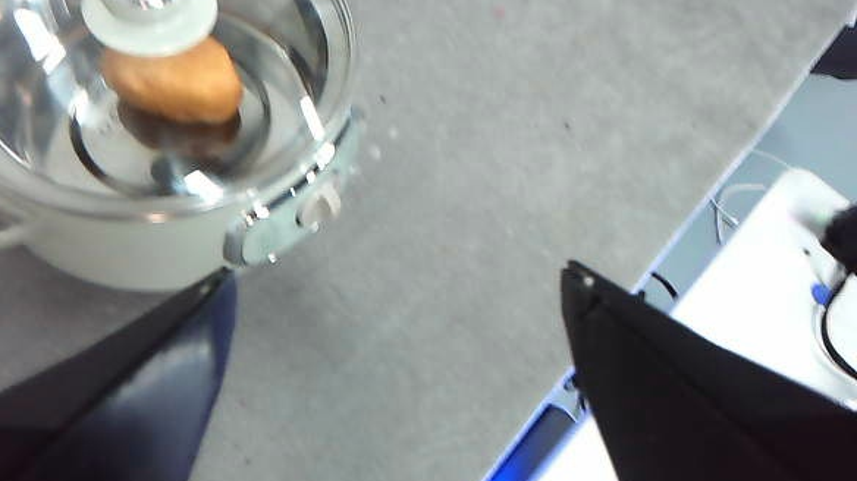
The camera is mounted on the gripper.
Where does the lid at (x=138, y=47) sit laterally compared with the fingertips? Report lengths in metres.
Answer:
left 0.14 m
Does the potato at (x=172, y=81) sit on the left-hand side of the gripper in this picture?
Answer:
yes
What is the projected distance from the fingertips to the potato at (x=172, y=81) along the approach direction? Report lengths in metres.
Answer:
roughly 0.29 m
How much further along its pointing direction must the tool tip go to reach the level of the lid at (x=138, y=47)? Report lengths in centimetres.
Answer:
roughly 24 cm
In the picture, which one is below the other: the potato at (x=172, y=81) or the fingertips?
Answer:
the fingertips
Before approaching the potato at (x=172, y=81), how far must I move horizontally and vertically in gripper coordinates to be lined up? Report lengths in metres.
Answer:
left 0.14 m, down 0.03 m
